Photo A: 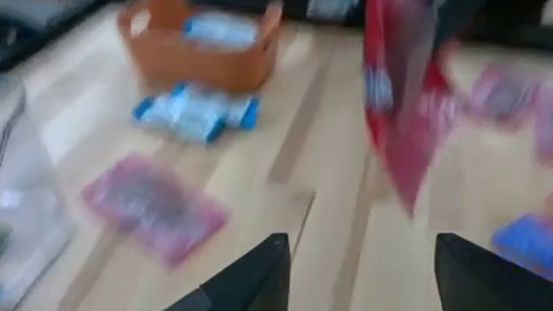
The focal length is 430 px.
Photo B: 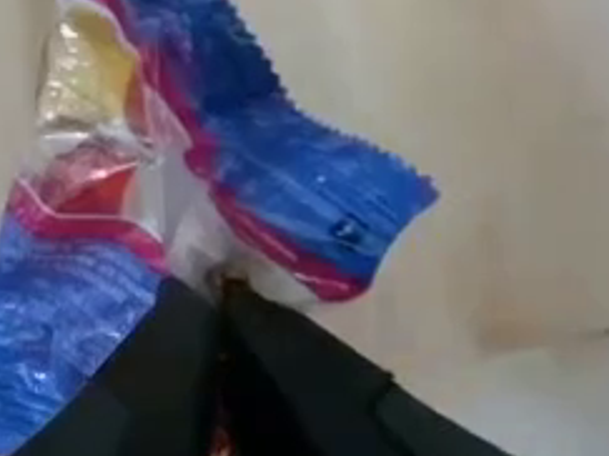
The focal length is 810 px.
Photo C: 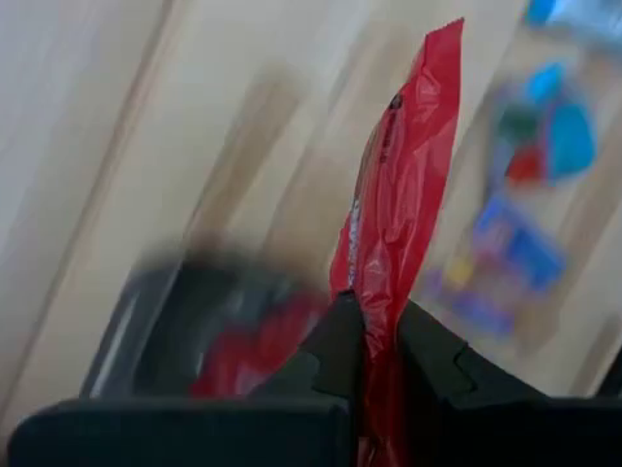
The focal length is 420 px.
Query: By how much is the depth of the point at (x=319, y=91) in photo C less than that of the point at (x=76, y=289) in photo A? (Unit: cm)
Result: 4 centimeters
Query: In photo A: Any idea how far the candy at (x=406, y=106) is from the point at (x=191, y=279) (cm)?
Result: 22 centimeters
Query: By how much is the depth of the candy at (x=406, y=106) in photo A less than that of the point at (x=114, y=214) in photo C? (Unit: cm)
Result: 15 centimeters
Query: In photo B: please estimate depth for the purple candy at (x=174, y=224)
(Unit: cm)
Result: 10 centimeters
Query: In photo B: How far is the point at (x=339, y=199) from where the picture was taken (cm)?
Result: 10 centimeters
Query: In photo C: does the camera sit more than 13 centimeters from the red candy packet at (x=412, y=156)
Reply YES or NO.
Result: NO
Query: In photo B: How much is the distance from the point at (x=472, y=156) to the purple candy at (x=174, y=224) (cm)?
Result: 13 centimeters
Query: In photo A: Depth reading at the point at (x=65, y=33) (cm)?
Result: 56 centimeters
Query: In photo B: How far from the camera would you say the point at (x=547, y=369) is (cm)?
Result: 20 centimeters
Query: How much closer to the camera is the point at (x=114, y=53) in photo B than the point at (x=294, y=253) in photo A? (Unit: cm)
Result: 19 centimeters
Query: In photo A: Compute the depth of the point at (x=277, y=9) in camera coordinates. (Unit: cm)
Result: 45 centimeters
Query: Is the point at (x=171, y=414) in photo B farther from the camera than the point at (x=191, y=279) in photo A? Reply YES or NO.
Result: NO
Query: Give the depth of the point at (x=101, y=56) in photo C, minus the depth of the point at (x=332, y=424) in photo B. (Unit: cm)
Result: 16 centimeters
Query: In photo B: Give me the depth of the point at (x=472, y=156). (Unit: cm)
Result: 22 centimeters
